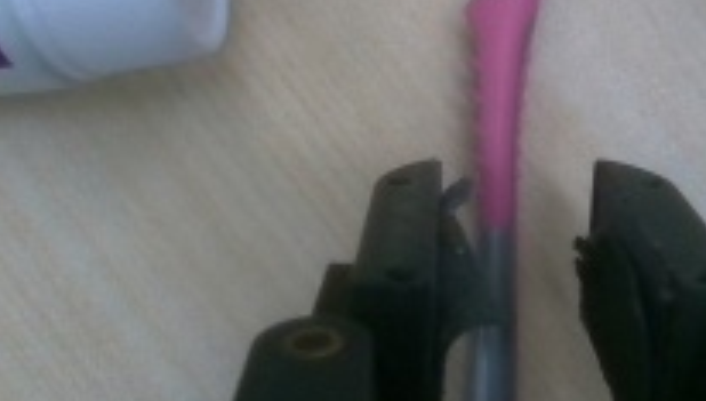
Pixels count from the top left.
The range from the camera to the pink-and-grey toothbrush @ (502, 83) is 120 mm.
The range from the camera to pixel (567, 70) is 123 mm.
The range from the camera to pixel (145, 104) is 133 mm.
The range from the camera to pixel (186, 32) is 103 mm.
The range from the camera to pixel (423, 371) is 75 mm.
